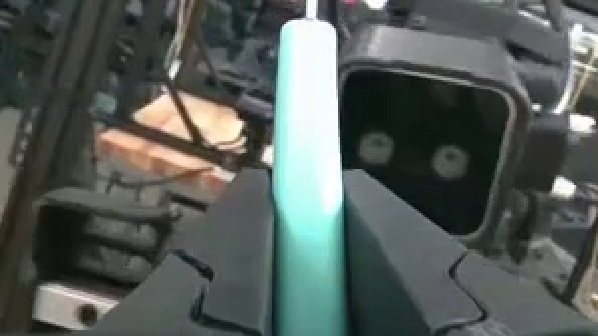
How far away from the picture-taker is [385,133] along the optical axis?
171 mm

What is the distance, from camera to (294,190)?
0.095m

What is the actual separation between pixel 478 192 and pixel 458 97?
26 millimetres

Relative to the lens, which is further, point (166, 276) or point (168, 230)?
point (168, 230)

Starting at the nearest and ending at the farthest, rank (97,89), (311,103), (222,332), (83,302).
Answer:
(222,332) → (311,103) → (83,302) → (97,89)

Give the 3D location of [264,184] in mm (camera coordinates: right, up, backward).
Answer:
(-5, -2, -98)

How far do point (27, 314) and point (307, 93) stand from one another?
0.347 ft

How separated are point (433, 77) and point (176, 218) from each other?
2.91 inches

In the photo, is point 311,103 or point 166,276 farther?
point 311,103

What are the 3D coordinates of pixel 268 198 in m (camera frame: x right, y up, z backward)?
(-0.004, -0.004, -0.094)

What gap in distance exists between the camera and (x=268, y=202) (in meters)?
0.092

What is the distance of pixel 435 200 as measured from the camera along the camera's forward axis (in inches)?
6.92

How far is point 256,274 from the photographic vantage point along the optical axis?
7.1 cm

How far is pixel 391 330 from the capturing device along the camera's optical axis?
3.15 inches

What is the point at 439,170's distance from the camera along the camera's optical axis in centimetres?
17.2

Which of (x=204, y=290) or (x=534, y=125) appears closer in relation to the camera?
(x=204, y=290)

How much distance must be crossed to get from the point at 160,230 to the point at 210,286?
10.5 centimetres

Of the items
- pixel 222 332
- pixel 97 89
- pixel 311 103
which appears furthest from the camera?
pixel 97 89

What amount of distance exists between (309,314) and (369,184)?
24 mm

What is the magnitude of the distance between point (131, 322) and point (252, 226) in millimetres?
26

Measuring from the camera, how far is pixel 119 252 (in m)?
0.172

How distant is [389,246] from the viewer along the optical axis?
8.1cm

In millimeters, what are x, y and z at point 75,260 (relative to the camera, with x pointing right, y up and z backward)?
(-59, -24, -173)
